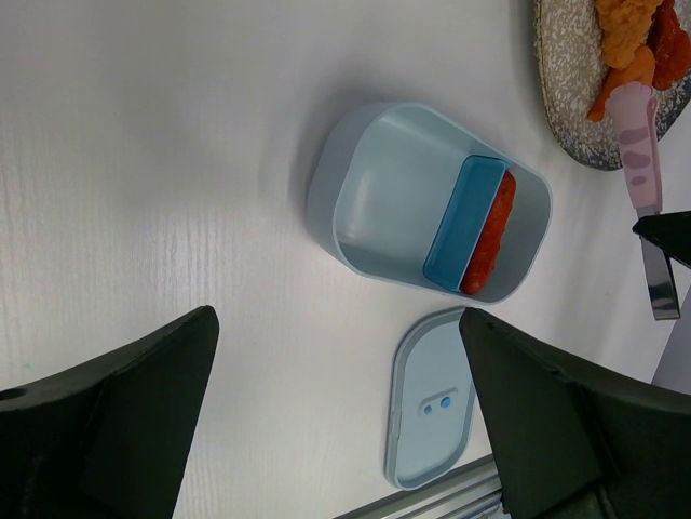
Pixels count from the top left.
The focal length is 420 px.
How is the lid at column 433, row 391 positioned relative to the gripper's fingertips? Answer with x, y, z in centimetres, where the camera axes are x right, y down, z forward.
(8.0, 9.6, 22.9)

